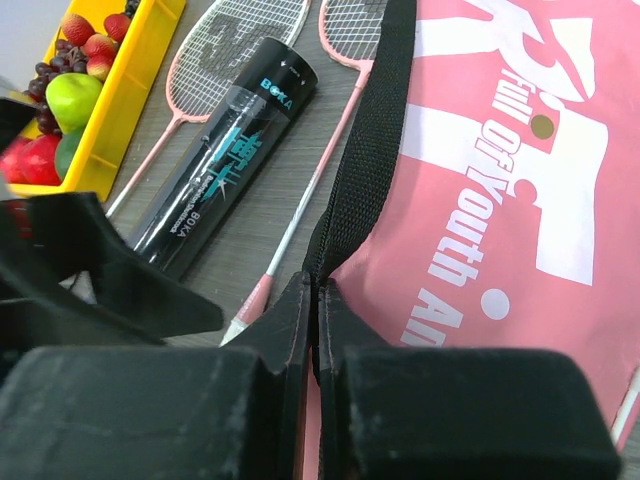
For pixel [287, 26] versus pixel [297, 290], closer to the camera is pixel [297, 290].
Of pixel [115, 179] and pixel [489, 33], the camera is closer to pixel [489, 33].
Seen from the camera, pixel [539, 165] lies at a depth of 20.0 cm.
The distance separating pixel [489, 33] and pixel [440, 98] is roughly 6.3 cm.
